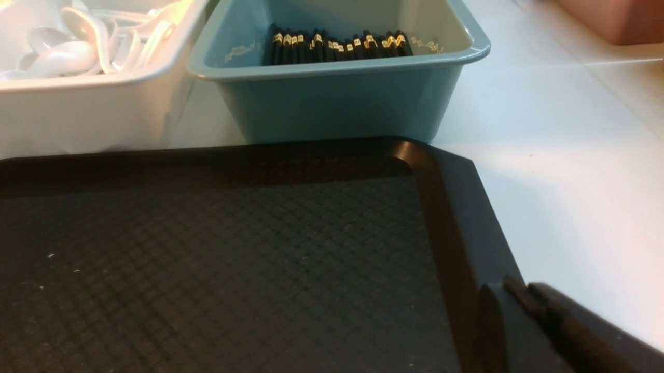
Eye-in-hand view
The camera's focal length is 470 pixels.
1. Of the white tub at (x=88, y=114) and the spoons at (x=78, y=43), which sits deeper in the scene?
the spoons
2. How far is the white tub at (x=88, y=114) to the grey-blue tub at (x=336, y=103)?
approximately 202 millimetres
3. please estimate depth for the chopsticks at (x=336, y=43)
approximately 571 millimetres
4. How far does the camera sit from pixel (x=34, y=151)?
approximately 416 millimetres
